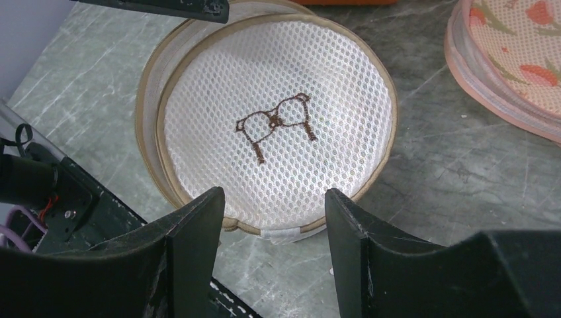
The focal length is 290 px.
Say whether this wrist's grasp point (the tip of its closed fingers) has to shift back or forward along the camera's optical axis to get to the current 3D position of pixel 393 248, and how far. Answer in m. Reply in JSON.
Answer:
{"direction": "back", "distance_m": 0.079}

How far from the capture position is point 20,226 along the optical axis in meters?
0.414

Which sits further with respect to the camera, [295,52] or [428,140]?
[428,140]

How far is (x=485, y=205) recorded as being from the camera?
233 mm

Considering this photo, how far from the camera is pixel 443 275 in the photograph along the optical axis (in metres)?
0.044

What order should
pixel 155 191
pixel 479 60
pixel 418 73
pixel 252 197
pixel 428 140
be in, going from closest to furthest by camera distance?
1. pixel 252 197
2. pixel 479 60
3. pixel 428 140
4. pixel 418 73
5. pixel 155 191

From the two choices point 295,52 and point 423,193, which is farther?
point 423,193

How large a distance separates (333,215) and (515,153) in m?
0.207

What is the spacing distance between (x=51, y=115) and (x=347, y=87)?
1.721ft

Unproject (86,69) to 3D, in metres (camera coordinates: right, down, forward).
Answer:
(-0.341, -0.152, 0.488)

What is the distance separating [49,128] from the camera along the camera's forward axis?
472mm

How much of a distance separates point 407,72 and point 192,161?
229mm

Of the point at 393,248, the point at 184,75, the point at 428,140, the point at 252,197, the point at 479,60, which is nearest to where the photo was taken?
the point at 393,248

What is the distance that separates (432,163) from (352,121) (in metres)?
0.115

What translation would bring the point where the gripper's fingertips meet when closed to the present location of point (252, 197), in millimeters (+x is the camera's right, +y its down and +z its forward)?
(-16, 6, 34)

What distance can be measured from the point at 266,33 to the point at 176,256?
176 millimetres

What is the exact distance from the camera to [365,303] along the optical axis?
0.076 meters

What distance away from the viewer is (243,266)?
0.287 meters

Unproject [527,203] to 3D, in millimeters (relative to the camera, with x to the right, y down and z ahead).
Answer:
(191, 36, 224)

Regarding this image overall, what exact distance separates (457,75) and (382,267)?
246 mm

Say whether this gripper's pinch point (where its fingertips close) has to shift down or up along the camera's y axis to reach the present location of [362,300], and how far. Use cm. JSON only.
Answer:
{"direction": "down", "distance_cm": 2.0}

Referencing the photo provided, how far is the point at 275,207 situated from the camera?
18.0 cm

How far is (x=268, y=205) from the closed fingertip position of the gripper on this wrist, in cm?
3.4

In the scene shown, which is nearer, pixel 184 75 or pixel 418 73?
pixel 184 75

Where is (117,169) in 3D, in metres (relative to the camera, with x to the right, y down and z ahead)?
(-0.230, 0.017, 0.389)

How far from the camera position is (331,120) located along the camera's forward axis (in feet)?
0.628

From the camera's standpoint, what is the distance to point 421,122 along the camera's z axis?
27.1 centimetres
